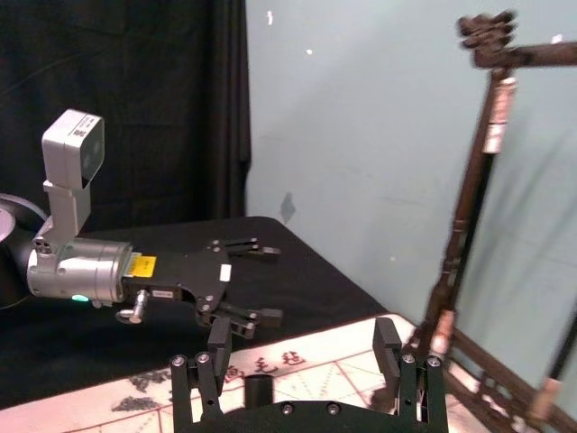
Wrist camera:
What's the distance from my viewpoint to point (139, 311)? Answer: 30.5 cm.
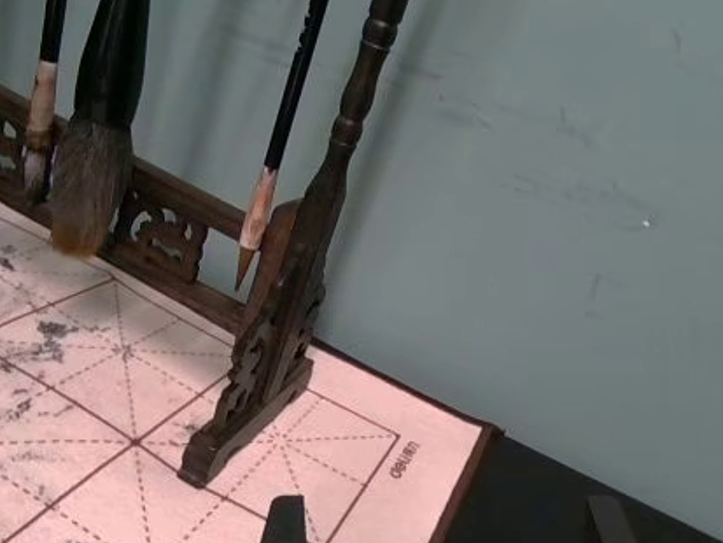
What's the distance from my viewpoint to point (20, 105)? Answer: 34.9 cm.
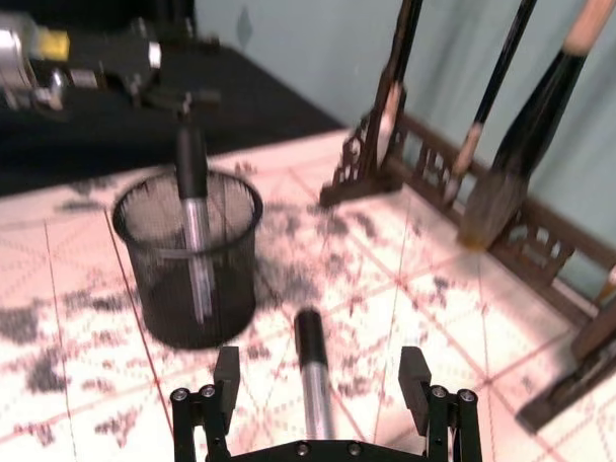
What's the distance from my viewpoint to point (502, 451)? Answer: 24.0 cm.
